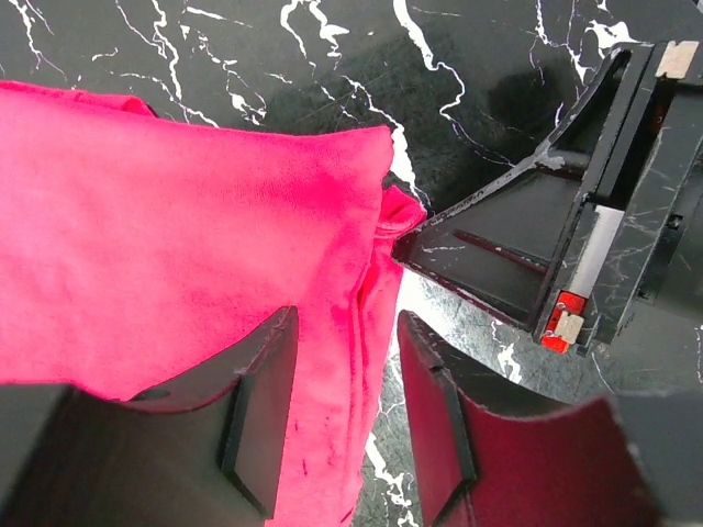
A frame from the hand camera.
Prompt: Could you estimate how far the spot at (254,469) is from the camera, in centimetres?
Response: 9.1 cm

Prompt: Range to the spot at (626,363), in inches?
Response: 8.9 in

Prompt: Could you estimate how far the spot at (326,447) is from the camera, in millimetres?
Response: 196 mm

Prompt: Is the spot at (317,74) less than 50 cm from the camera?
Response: yep

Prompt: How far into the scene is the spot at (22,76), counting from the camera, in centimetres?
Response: 20.5 cm

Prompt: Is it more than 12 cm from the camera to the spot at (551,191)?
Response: yep

